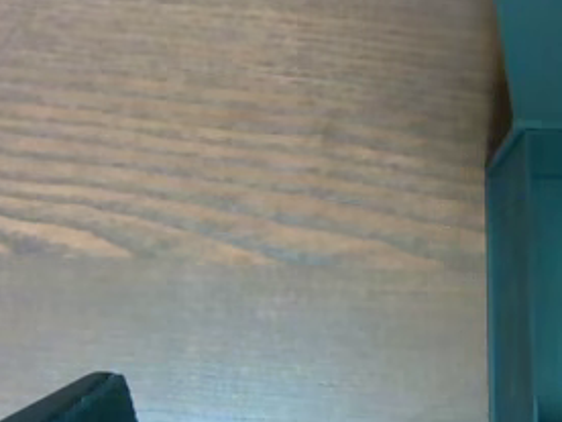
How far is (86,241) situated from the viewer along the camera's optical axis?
370 mm

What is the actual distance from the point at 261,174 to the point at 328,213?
41mm

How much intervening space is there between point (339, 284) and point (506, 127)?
124mm

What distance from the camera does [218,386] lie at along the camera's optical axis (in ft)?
1.139

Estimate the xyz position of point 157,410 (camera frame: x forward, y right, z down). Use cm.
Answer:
(35.0, -5.7, 9.7)

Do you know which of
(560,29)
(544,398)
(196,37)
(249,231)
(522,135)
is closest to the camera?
(522,135)

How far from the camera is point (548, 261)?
32.8 centimetres

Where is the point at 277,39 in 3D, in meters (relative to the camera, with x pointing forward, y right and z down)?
(0.374, -0.001, -0.095)

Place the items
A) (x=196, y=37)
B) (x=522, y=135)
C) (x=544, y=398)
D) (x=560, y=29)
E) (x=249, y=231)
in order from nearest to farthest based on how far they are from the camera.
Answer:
1. (x=522, y=135)
2. (x=560, y=29)
3. (x=544, y=398)
4. (x=249, y=231)
5. (x=196, y=37)

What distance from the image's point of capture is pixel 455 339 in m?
0.332

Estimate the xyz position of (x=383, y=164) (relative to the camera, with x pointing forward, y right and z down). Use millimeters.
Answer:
(353, 56, -25)

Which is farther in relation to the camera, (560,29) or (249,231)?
(249,231)

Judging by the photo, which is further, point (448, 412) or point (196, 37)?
point (196, 37)

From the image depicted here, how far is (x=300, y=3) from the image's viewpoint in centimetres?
37.6

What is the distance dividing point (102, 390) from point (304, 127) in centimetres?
27.7

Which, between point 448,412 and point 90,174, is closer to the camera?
point 448,412

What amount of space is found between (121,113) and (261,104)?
0.074 m

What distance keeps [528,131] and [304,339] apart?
0.155 m

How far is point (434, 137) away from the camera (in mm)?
351

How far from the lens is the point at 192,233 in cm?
36.2

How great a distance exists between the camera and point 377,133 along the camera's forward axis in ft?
1.168

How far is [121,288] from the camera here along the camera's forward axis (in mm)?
363

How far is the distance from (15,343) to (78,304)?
0.034 meters
